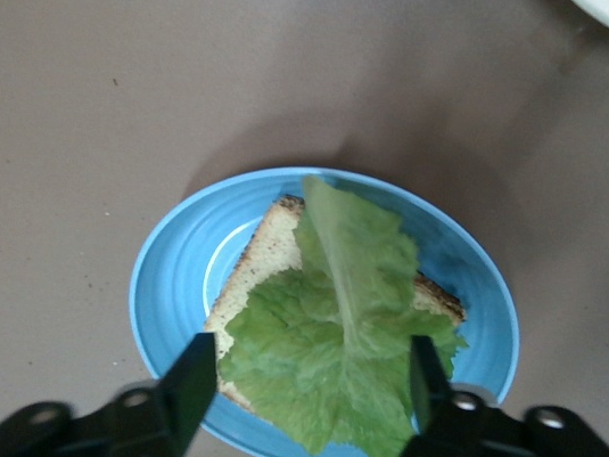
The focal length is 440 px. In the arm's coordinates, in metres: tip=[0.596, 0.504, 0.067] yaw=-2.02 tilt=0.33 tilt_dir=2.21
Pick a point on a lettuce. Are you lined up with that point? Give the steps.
Lettuce: at (343, 317)
Going straight down, the gripper lands at: (334, 287)
Gap right in the image ~ 0.004 m
Gap up in the image ~ -0.015 m
Image right, in the arm's axes = (cos(yaw), sin(yaw)) = (cos(-2.02), sin(-2.02)) = (-0.434, -0.901)
Image up, in the arm's axes = (-sin(yaw), cos(yaw)) = (0.901, -0.434)
Move = gap right * image right + gap up * image up = 0.004 * (-0.434, -0.901) + (-0.015) * (0.901, -0.434) = (-0.015, 0.003) m
Target = tip + move = (0.596, 0.504) + (-0.015, 0.003) = (0.581, 0.507) m
Distance to move = sqrt((-0.015)**2 + 0.003**2) = 0.015 m
Lined up (within 0.02 m)? 0.015 < 0.02, so yes
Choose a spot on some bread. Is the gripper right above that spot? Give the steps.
Bread: at (264, 253)
Going straight down, the gripper lands at: (334, 287)
Gap right in the image ~ -0.038 m
Gap up in the image ~ 0.005 m
Image right, in the arm's axes = (cos(yaw), sin(yaw)) = (cos(-2.02), sin(-2.02)) = (-0.434, -0.901)
Image up, in the arm's axes = (-sin(yaw), cos(yaw)) = (0.901, -0.434)
Move = gap right * image right + gap up * image up = -0.038 * (-0.434, -0.901) + 0.005 * (0.901, -0.434) = (0.021, 0.032) m
Target = tip + move = (0.596, 0.504) + (0.021, 0.032) = (0.617, 0.536) m
Distance to move = sqrt(0.021**2 + 0.032**2) = 0.038 m
Lined up (within 0.02 m)? 0.038 >= 0.02, so no
